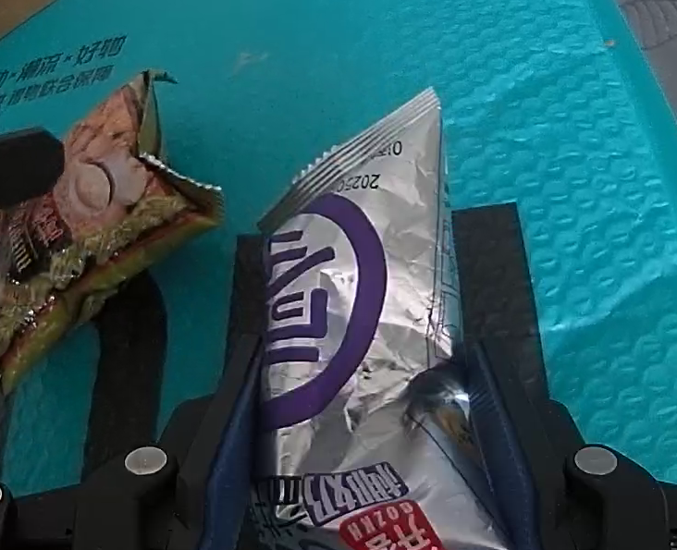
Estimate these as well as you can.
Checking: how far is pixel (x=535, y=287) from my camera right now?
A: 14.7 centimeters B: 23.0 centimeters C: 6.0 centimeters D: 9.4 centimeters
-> A
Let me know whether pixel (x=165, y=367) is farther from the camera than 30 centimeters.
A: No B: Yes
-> A
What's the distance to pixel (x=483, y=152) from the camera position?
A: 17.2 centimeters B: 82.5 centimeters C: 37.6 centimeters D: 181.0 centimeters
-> A
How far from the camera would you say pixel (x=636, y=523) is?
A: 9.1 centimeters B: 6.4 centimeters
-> B
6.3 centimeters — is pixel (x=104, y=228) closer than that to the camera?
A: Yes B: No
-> B
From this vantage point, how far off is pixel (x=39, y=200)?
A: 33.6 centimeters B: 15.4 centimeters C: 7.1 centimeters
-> B
